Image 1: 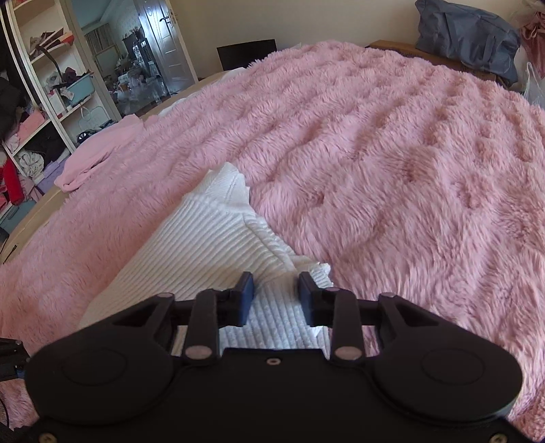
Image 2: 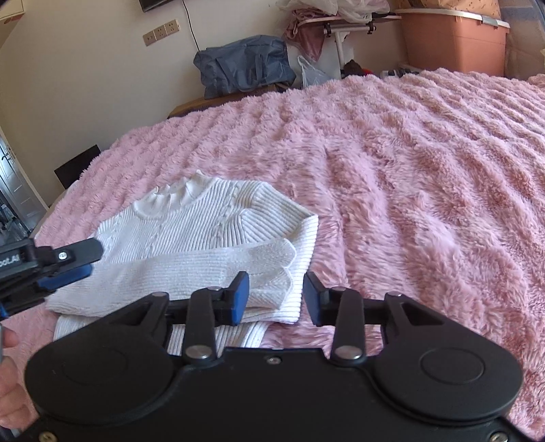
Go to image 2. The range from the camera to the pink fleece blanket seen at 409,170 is 295 mm.
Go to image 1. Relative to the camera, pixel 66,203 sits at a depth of 371 mm.
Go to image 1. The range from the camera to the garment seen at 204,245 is 176 mm.
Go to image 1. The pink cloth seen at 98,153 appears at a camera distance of 461 mm.
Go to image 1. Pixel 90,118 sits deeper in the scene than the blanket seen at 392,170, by 1241 mm.
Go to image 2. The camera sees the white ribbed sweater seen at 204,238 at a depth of 295 mm.
